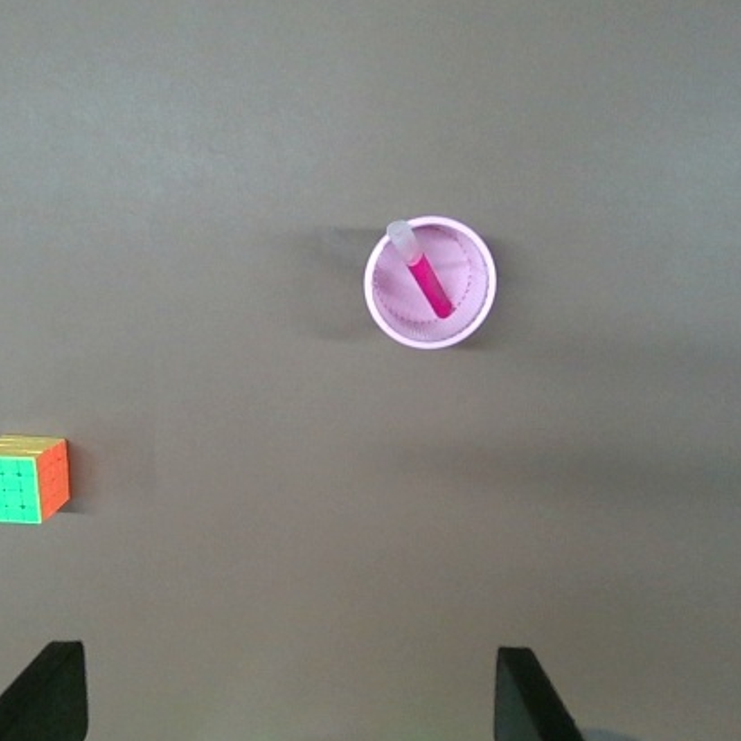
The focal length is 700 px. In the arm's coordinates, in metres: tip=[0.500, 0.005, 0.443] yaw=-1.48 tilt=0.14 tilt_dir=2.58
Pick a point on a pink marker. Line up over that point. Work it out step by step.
Pink marker: pixel (403, 238)
Going straight down, the gripper lands at: (366, 394)
Offset right in the picture ≈ 0.031 m
Offset up in the picture ≈ 0.122 m
Picture right, in the arm's axes = (cos(yaw), sin(yaw)) = (cos(-1.48), sin(-1.48)) = (0.091, -0.996)
Picture up, in the arm's axes = (-sin(yaw), cos(yaw)) = (0.996, 0.091)
Move = offset right × picture right + offset up × picture up = 0.031 × (0.091, -0.996) + 0.122 × (0.996, 0.091) = (0.124, -0.020) m
Goal = tip + move = (0.500, 0.005) + (0.124, -0.020) = (0.624, -0.015) m
Length of the move = √(0.124² + (-0.020)²) = 0.126 m
Lined up before the move (within 0.02 m)? 0.126 ≥ 0.02, so no
